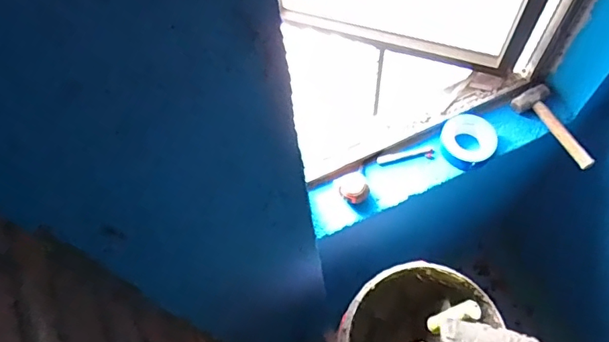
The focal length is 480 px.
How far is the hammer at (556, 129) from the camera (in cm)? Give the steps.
Edge pixels: (519, 94), (594, 162)
Real span across the view ~ 25.4 cm
Apparent span = sqrt((594 - 519)**2 + (162 - 94)**2) = 101 px
Distance from the camera = focal length * real span / apparent span = 480 * 25.4 / 101 = 120.7 cm
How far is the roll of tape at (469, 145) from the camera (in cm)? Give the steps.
Edge pixels: (439, 140), (498, 140)
Real span across the view ~ 14.3 cm
Apparent span = 498 - 439 = 59 px
Distance from the camera = focal length * real span / apparent span = 480 * 14.3 / 59 = 116.3 cm
